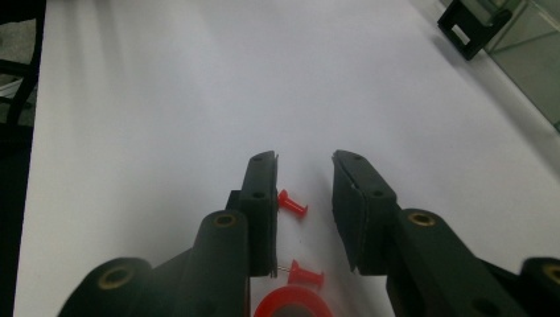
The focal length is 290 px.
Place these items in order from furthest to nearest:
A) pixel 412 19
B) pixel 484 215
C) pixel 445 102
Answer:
pixel 412 19, pixel 445 102, pixel 484 215

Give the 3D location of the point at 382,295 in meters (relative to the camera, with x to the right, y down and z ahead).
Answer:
(0.039, 0.051, 0.107)

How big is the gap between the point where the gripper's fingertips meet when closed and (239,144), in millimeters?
44

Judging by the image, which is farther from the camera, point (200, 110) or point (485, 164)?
point (200, 110)

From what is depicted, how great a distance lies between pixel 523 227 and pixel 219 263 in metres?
0.120

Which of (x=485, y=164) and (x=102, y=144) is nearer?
(x=485, y=164)

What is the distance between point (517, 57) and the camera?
128 millimetres

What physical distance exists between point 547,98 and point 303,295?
0.132m

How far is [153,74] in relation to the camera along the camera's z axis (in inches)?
6.62

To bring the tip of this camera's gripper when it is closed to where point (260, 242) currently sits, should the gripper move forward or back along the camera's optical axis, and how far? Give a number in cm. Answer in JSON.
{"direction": "back", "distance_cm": 3.4}

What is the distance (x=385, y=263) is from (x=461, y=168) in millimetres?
75

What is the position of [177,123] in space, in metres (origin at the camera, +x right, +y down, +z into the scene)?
(-0.054, -0.019, 0.151)

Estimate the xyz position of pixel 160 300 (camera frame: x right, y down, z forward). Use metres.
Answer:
(-0.023, 0.027, 0.055)

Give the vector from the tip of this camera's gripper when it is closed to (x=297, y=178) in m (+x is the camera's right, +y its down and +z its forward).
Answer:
(0.000, 0.001, 0.018)

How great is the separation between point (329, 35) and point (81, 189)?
15.6 centimetres

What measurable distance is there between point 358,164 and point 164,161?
0.323 feet

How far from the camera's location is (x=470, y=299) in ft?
0.150

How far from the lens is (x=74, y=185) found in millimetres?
143

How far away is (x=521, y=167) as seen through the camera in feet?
0.396

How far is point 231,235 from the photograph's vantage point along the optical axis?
0.065 m

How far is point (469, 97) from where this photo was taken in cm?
13.7

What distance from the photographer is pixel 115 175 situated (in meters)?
0.143

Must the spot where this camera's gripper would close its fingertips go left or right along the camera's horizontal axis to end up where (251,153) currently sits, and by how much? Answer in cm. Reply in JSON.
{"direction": "left", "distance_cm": 2.2}

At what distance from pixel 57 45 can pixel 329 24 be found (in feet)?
0.586

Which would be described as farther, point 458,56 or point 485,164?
point 458,56

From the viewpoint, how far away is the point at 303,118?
5.65 inches

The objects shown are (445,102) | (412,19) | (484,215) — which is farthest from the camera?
(412,19)
